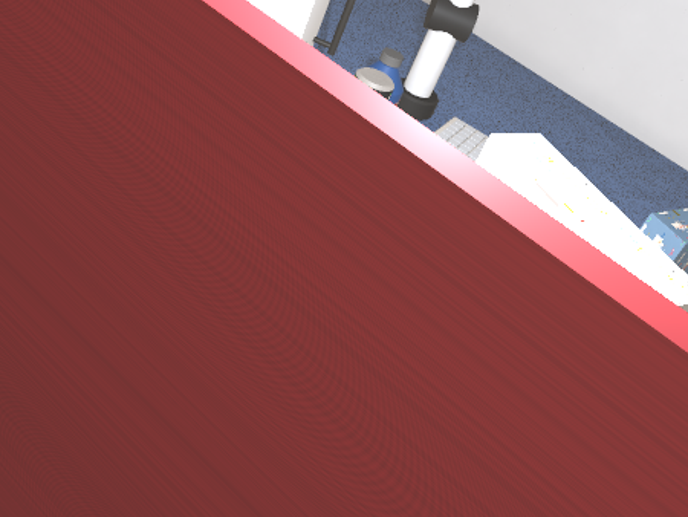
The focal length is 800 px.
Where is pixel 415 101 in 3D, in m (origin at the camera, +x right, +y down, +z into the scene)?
(0.112, -0.246, 1.237)

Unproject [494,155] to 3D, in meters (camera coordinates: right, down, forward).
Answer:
(0.112, -0.077, 0.585)

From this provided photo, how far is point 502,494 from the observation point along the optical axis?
0.27 meters

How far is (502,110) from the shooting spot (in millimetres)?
1418

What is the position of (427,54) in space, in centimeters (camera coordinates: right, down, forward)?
(12.9, -31.4, 120.9)

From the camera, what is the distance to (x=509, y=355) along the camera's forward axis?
25.3 centimetres

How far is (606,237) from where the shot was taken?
20.58 inches

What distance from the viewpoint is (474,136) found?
1.25 m

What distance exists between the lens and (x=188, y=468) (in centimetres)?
37.7

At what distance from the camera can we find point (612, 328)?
9.01 inches

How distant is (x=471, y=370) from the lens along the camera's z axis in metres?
0.26

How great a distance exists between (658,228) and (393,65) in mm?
396

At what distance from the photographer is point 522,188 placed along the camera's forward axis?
0.57m
